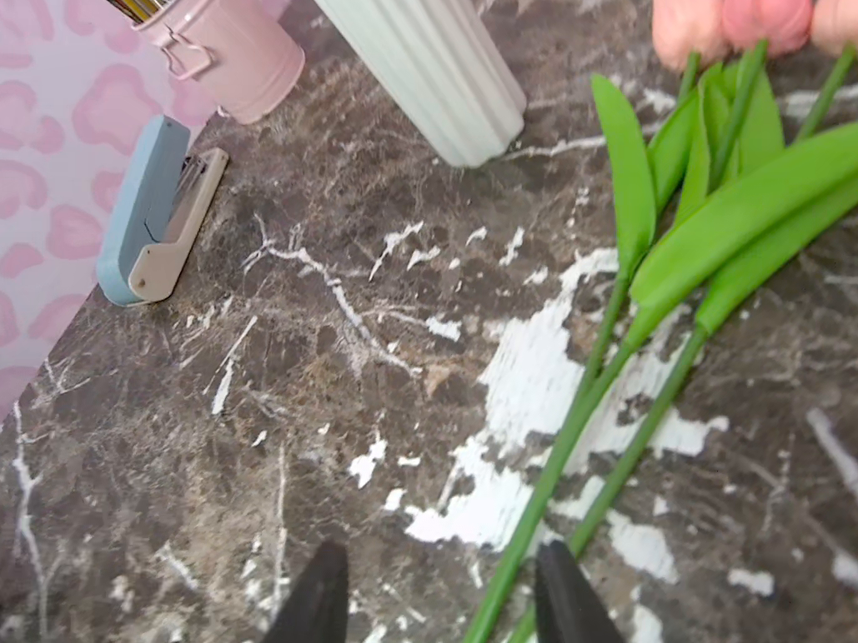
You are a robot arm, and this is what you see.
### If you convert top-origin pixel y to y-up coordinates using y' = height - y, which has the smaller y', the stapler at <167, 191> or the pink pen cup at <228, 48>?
the stapler

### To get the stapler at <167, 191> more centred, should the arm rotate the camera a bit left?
yes

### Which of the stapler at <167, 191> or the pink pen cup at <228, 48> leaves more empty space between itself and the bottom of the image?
the pink pen cup

